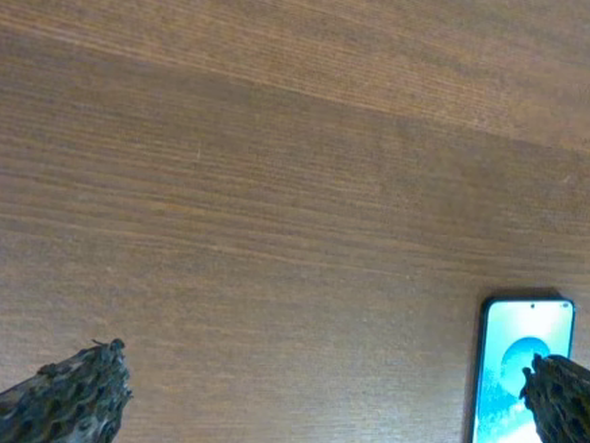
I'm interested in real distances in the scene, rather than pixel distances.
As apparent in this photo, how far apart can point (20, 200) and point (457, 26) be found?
0.282 m

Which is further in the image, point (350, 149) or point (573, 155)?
point (573, 155)

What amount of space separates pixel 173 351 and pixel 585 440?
23.2 cm

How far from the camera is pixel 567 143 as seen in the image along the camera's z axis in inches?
11.96

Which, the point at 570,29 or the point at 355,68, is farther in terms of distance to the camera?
the point at 570,29

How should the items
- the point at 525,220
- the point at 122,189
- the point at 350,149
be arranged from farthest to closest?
1. the point at 525,220
2. the point at 350,149
3. the point at 122,189

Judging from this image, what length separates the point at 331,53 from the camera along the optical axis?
26.8cm

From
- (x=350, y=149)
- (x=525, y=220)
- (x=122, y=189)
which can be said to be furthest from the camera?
(x=525, y=220)

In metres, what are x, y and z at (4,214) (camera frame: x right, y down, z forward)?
(-0.154, -0.004, 0.247)

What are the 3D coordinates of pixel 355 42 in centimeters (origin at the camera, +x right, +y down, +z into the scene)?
(3.8, -11.2, 27.0)

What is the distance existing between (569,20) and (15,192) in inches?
14.63

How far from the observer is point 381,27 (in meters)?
0.272

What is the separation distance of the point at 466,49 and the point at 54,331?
1.004ft

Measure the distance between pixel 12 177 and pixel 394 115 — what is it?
0.221 metres

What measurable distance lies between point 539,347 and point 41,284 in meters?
0.328

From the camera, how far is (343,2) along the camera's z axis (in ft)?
0.874

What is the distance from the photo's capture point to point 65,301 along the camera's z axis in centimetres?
25.6

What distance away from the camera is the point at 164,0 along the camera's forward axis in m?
0.250

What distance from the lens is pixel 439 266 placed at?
29.4cm

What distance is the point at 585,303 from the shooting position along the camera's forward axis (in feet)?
1.046

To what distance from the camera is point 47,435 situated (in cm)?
7.4

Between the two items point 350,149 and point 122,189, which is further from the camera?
point 350,149

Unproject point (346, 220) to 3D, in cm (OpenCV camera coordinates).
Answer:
(3.3, 0.0, 27.9)
